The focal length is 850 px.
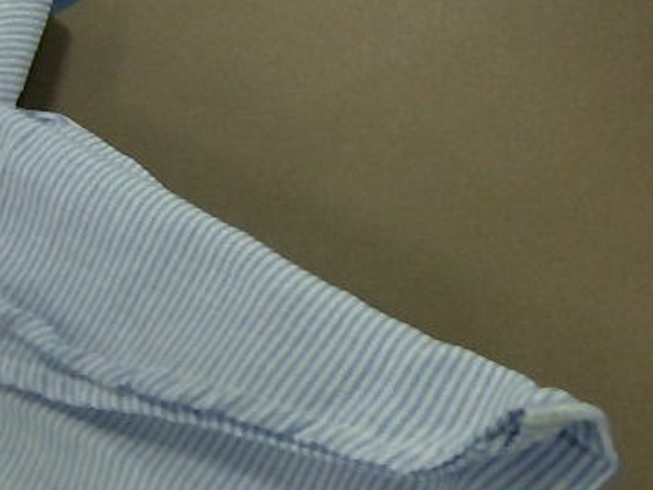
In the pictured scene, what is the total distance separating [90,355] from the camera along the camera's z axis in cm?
20.6

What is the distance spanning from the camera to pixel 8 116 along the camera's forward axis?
22.7cm

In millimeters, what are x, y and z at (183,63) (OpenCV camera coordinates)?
(-41, -53, 246)

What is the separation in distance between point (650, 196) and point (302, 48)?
10.4 cm

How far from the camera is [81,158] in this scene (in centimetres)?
21.6

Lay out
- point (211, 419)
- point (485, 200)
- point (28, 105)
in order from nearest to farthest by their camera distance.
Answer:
point (211, 419), point (485, 200), point (28, 105)

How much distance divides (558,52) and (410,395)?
0.353ft

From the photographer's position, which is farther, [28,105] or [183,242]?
[28,105]

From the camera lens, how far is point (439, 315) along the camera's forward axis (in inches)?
8.31

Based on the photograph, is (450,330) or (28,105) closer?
(450,330)

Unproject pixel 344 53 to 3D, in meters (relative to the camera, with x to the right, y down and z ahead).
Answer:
(0.005, -0.054, 0.238)

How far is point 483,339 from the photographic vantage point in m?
0.208

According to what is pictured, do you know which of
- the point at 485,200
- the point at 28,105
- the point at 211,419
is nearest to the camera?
the point at 211,419

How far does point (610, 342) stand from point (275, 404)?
0.271 ft

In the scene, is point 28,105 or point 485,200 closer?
point 485,200

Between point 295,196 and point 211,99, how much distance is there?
3.9 cm

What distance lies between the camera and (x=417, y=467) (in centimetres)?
17.3

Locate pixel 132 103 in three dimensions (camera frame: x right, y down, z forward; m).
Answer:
(-0.055, -0.041, 0.244)

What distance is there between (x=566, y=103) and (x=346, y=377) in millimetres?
97

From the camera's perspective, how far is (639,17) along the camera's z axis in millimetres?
226

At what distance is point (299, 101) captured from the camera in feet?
0.775

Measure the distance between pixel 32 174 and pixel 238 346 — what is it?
7.3cm

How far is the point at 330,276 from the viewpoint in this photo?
0.220 meters
